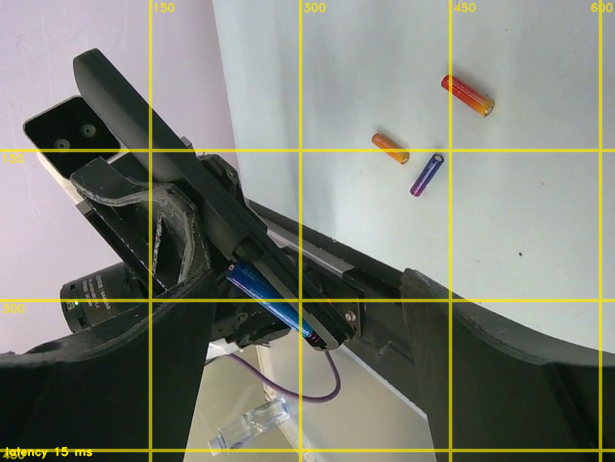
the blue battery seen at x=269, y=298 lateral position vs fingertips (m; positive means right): -0.016
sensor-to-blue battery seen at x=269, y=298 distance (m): 0.154
